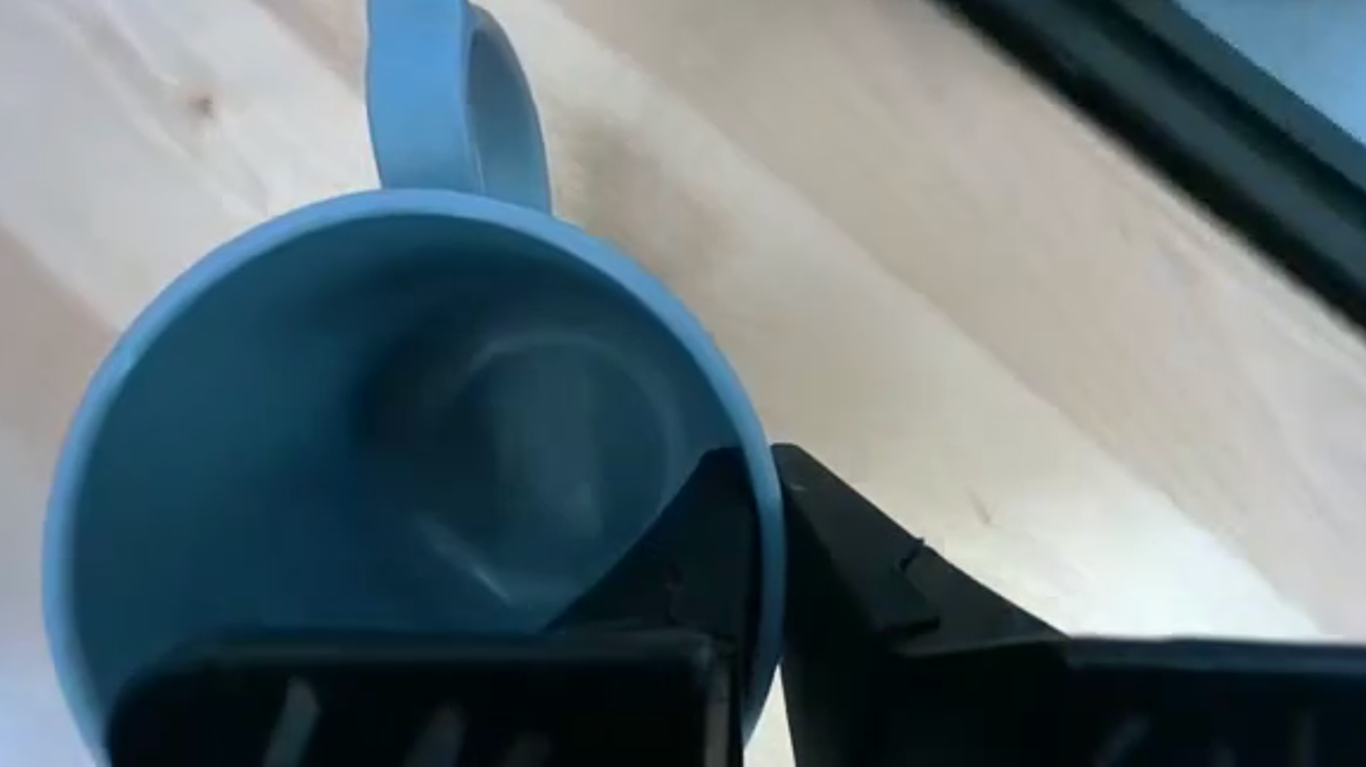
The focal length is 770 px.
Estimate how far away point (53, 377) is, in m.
0.213
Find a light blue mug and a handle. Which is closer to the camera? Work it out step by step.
Light blue mug: at (408, 408), depth ≈ 13.7 cm
Handle: at (455, 136), depth ≈ 10.1 cm
Compare the depths: 10.1 < 13.7
Closer to the camera: handle
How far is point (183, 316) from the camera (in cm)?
8.9
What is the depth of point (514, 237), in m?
0.092
